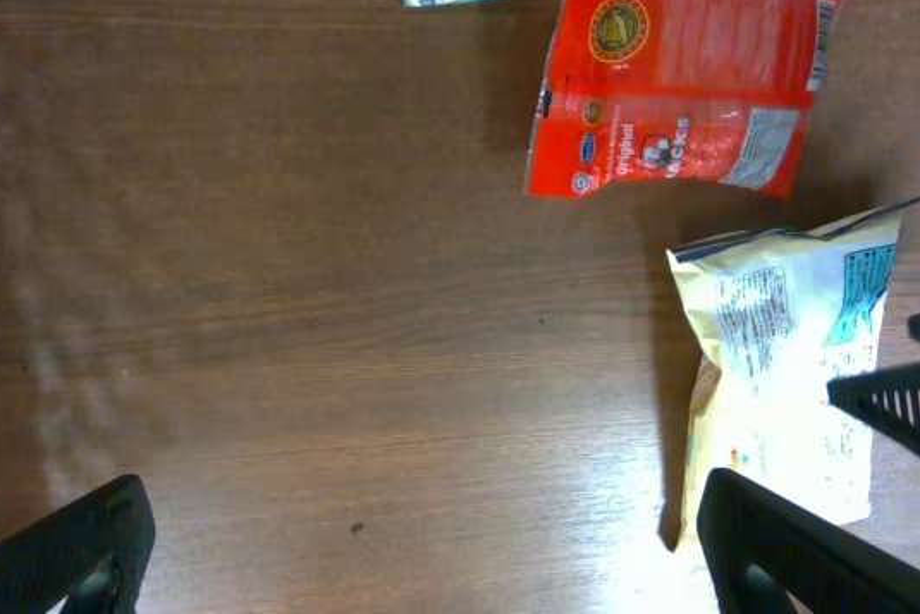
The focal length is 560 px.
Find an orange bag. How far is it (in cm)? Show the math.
Pixel: (681, 81)
Endpoints: (540, 96), (814, 96)
Apparent span = 814 - 540 = 274 px
Physical span: about 14.2 cm
Distance = focal length * physical span / apparent span = 560 * 14.2 / 274 = 29.0 cm
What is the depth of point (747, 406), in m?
0.342
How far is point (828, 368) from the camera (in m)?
0.334
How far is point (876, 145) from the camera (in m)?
0.330
